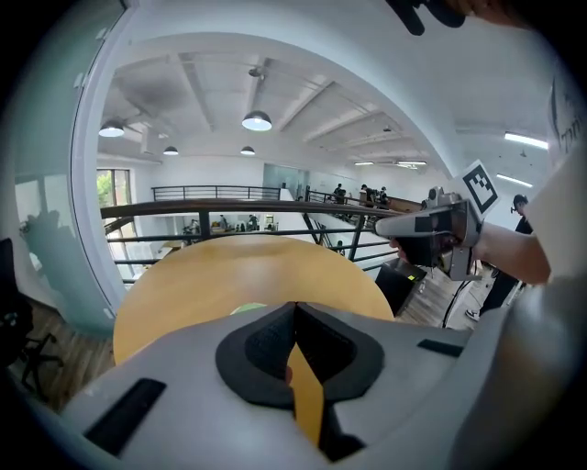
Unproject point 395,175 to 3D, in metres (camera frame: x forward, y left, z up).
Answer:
(5.514, -4.968, 2.789)

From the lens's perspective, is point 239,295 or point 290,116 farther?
point 290,116

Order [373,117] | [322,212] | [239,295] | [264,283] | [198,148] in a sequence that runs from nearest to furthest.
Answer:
[239,295] < [264,283] < [322,212] < [373,117] < [198,148]

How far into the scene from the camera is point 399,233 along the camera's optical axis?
0.161 meters

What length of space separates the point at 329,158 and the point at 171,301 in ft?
26.570

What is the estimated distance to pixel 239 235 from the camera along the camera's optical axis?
91.5 centimetres

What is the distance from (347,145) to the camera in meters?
5.296

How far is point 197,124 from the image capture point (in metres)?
3.773

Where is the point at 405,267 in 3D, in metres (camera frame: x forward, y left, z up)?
(1.235, -1.222, -0.372)

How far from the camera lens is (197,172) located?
4935mm

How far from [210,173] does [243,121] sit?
429.5cm

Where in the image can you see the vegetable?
(243, 310)

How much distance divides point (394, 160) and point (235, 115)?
672.0 cm

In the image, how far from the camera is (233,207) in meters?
0.849

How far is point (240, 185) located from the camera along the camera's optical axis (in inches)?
231.65

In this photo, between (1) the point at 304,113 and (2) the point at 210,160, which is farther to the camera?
(2) the point at 210,160

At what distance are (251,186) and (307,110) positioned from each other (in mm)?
3860

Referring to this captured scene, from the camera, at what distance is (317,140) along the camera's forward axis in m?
5.824
